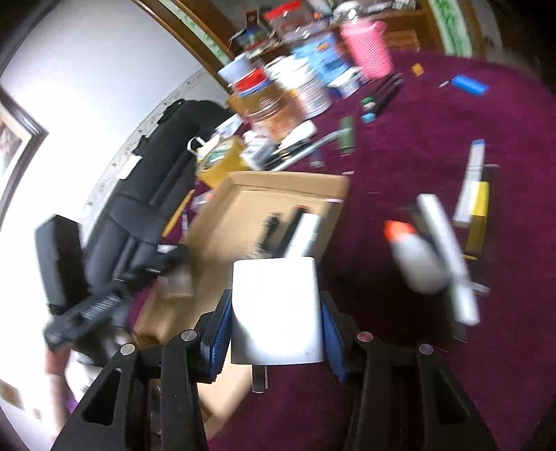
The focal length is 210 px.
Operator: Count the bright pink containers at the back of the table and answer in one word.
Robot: One
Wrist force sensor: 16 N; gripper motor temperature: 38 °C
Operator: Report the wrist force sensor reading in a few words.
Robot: 16 N
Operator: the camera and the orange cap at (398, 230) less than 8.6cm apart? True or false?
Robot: False.
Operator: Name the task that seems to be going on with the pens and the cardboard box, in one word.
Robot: Tidying
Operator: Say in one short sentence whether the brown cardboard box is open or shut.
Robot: The cardboard box is open.
